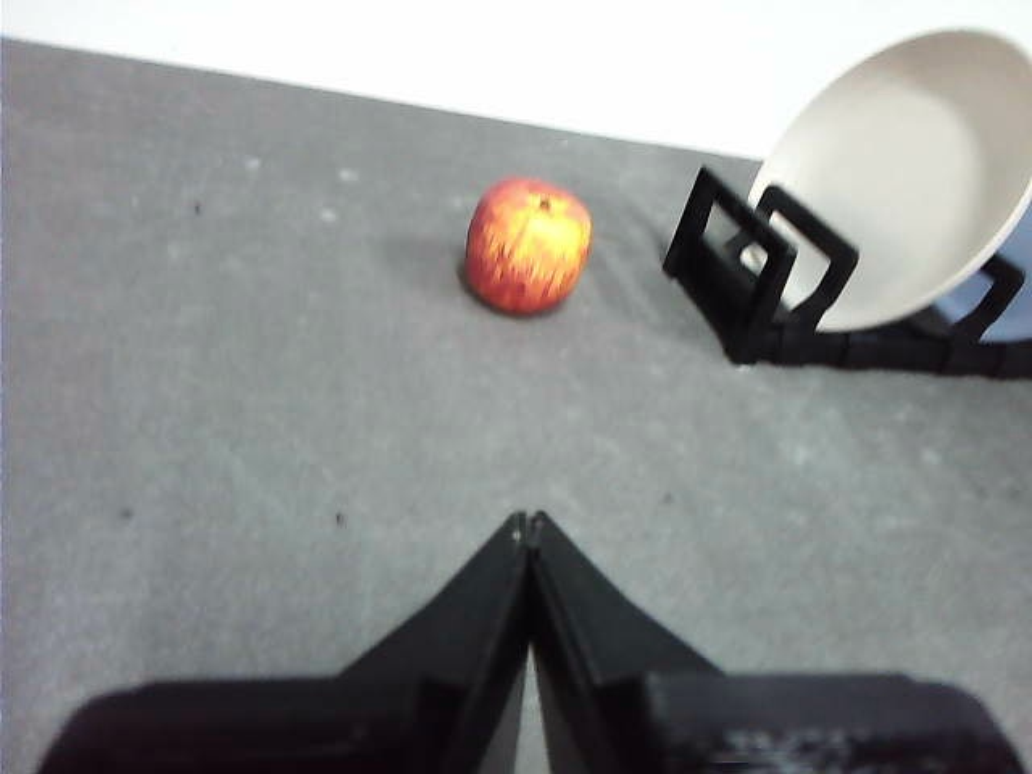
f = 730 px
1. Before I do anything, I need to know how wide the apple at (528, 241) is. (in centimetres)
6.6 centimetres
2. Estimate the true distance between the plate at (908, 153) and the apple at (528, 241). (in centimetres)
27.4 centimetres
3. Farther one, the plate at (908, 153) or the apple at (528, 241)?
the plate
